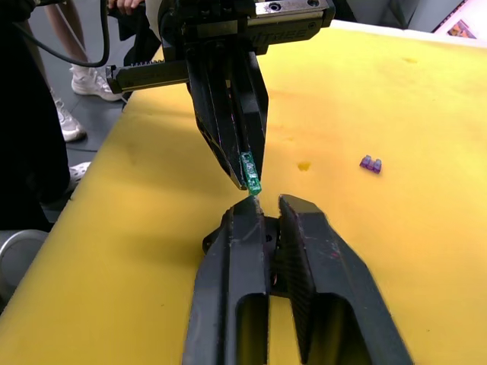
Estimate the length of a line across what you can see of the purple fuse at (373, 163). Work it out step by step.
Physical span: about 1.8 cm
Edges: (362, 159), (380, 167)
Apparent span = sqrt((380 - 362)^2 + (167 - 159)^2) = 20 px
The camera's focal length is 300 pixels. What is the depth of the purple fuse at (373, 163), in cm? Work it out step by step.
Depth = focal length * physical span / apparent span = 300 * 1.8 / 20 = 27.0 cm
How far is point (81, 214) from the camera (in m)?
0.221
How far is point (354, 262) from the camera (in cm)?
6.7
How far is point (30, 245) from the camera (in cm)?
34.9
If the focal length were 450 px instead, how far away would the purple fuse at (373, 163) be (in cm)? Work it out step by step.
Depth = focal length * physical span / apparent span = 450 * 1.8 / 20 = 40.5 cm
